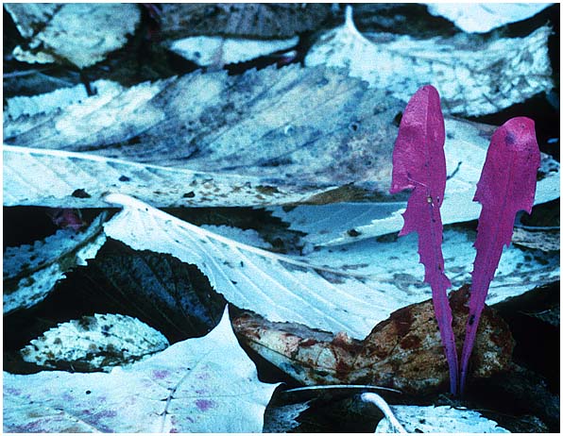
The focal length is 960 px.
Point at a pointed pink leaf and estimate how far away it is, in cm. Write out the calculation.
Location: (427, 201)
Edges: (416, 93), (452, 391)
Size in pixels = sqrt((452 - 416)^2 + (391 - 93)^2) = 300 px
Physical size: about 7.6 cm
Depth = focal length * physical size / size in pixels = 960 * 7.6 / 300 = 24.3 cm
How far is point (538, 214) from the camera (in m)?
0.314
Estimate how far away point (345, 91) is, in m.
0.348
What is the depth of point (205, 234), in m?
0.302
